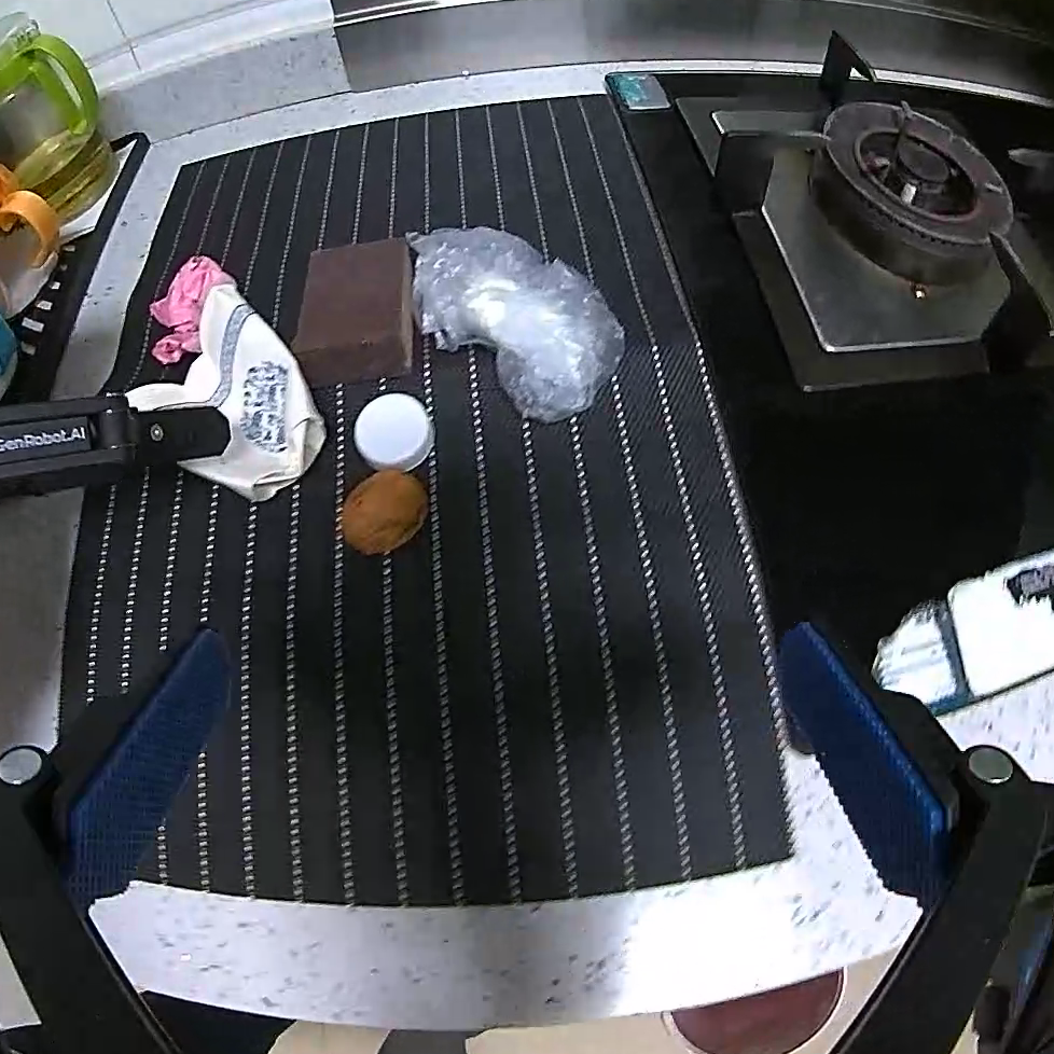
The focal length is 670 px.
Which way should I slide the picture under the crop box to centre the gas stove @ [899, 196], right or left? -> Left.
When the white carton @ [1016, 605] is dragged toward the photo's centre, which side of it leads, left or right? -> Left.
Suppose the image is mirrored across its horizontal midline. Is the gas stove @ [899, 196] then left or right of centre? -> Right.
If the camera turned away from the bag @ [263, 412] by mistake, from which edge of the view would the bag @ [263, 412] leave, right or left? -> Left.
A person stands in front of the camera, facing it. Which of their hands, left or right, is farther from the bag @ [263, 412]? -> Left.
